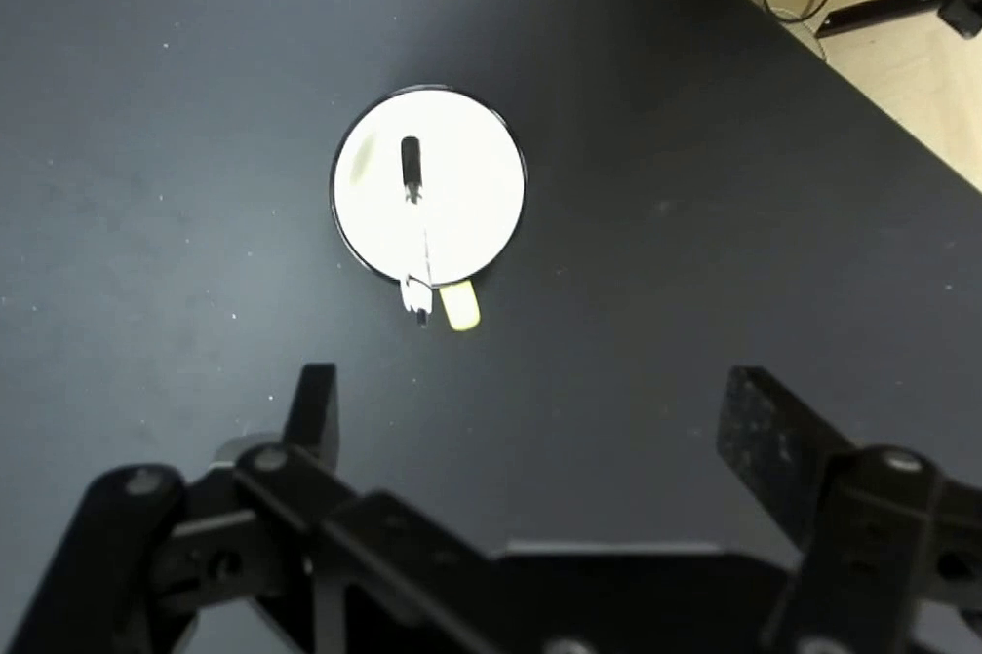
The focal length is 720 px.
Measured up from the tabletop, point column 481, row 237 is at 80 millimeters.
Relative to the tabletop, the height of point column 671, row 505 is 0 millimeters.
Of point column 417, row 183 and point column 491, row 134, point column 491, row 134 is higher.
